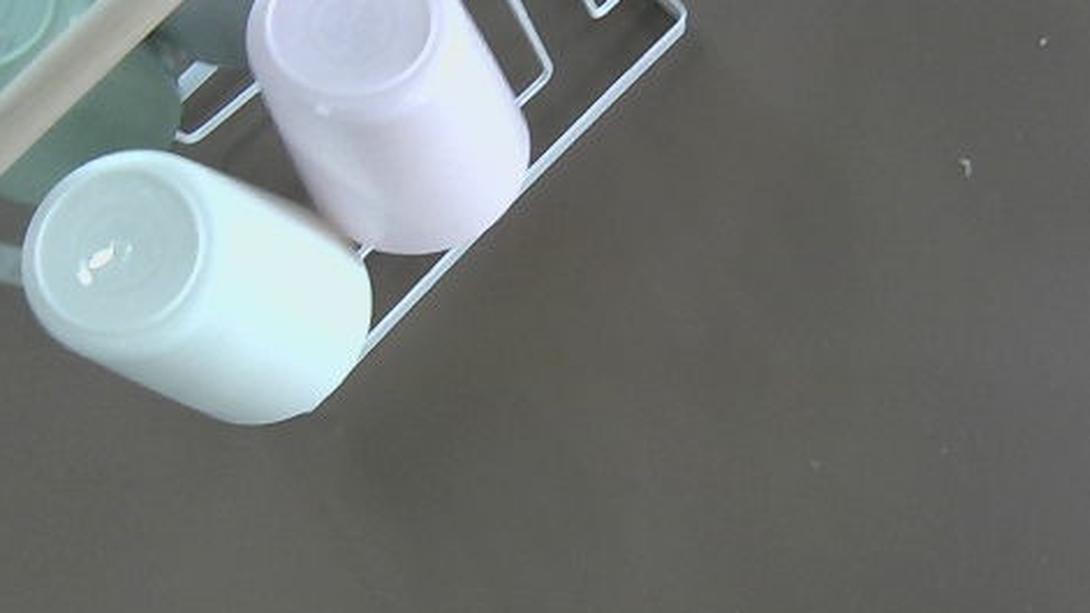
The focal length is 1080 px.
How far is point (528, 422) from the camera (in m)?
0.429
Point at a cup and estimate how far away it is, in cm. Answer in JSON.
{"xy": [177, 274], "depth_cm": 27.5}
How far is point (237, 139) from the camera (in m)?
0.439
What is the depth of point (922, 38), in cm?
44.6
